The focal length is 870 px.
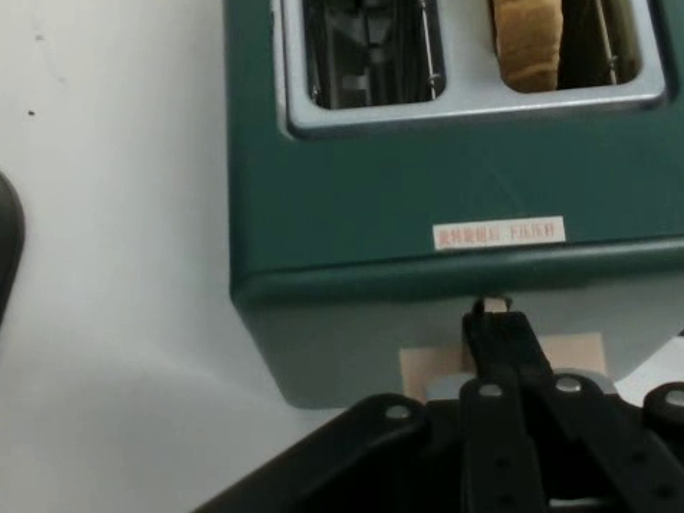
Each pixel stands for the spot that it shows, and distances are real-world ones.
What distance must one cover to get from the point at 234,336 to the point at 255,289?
6.29 inches

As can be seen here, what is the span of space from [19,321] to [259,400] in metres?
0.106

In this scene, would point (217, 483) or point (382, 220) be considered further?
point (217, 483)

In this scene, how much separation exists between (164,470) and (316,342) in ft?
0.445

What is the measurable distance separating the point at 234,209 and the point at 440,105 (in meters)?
0.056

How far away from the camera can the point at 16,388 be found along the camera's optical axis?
1.161ft

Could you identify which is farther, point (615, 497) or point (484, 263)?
point (484, 263)

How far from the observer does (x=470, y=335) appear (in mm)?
183

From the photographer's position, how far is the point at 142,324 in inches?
14.20

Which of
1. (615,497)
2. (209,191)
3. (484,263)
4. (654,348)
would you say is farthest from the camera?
(209,191)

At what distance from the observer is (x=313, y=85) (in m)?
0.220

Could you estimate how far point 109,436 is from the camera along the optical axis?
13.61 inches

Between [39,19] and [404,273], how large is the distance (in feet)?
0.958

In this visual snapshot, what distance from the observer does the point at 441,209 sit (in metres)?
0.200

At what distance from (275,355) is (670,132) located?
12.0 cm

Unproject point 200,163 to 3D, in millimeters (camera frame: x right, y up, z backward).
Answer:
(-62, 41, -385)

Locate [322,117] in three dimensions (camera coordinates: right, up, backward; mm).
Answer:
(-5, 34, -210)

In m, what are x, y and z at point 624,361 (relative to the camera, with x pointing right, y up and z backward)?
(0.093, -0.035, -0.287)

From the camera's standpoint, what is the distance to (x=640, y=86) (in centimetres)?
20.8

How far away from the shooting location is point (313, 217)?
7.96 inches

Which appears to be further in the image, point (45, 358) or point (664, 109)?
point (45, 358)

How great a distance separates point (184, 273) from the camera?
1.205ft

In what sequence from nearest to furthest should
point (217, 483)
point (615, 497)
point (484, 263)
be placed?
point (615, 497)
point (484, 263)
point (217, 483)
